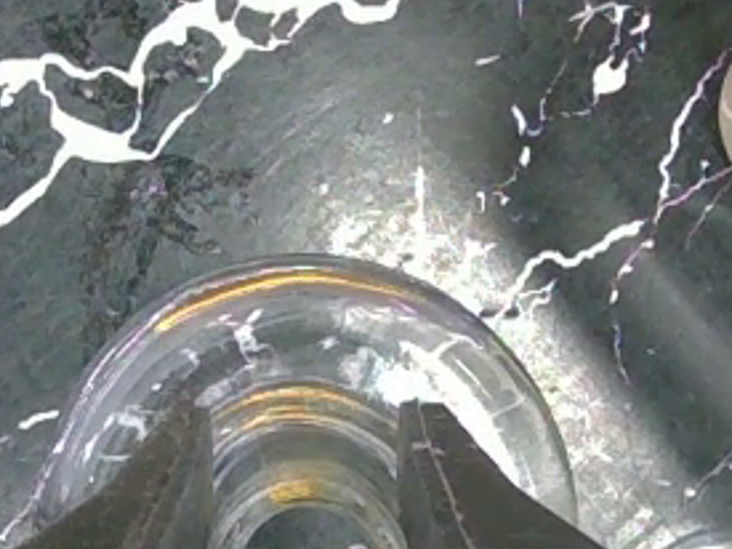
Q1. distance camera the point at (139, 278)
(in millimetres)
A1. Roughly 213 mm.

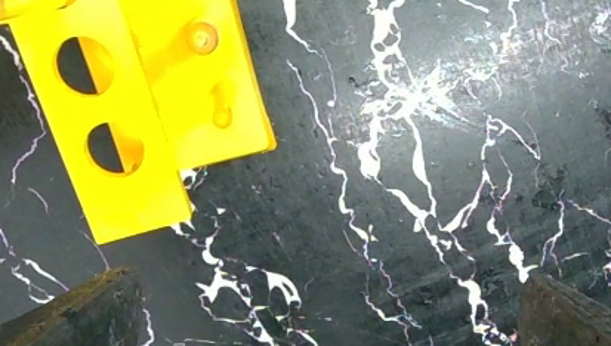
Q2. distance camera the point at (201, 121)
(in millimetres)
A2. Roughly 320 mm.

